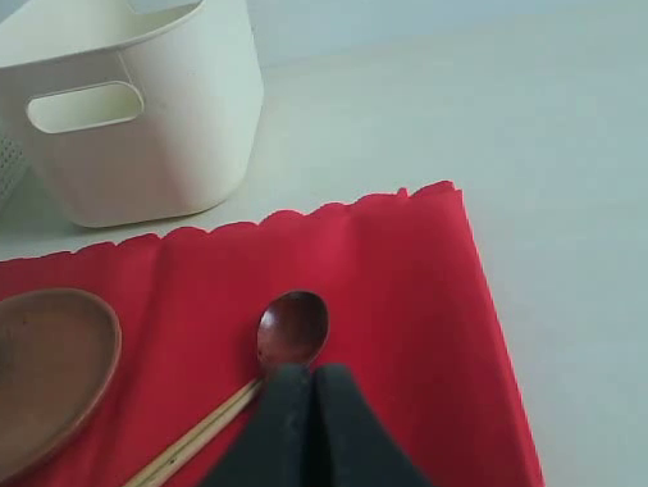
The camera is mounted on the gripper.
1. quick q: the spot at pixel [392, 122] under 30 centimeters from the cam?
No.
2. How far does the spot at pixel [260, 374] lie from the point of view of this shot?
34.1 centimeters.
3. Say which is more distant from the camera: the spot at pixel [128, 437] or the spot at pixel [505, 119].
The spot at pixel [505, 119].
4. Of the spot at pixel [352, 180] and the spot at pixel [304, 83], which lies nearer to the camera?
The spot at pixel [352, 180].
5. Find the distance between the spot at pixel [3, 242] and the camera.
51.2 centimeters.
